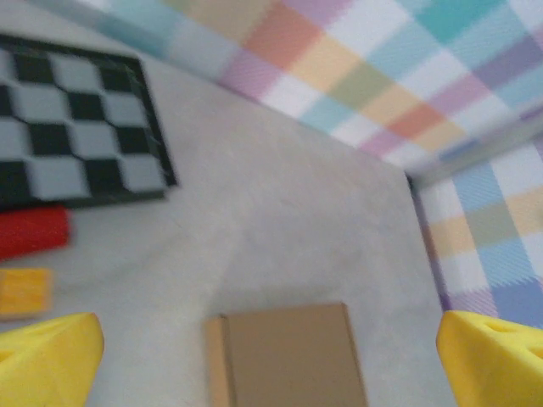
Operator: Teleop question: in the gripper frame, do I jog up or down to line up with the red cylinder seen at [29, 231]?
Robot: Down.
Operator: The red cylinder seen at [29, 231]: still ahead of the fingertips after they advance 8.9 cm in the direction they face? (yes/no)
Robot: Yes.
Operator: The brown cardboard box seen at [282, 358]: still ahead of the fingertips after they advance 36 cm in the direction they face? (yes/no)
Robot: No.
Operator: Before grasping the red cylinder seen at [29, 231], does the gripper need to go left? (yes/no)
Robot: Yes.
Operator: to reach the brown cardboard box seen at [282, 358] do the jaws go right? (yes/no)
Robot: Yes.
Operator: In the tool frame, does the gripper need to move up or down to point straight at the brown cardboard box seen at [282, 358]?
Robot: Down.
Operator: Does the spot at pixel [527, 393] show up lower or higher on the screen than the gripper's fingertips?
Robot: Lower.
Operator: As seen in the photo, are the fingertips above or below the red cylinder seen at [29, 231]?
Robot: Below.
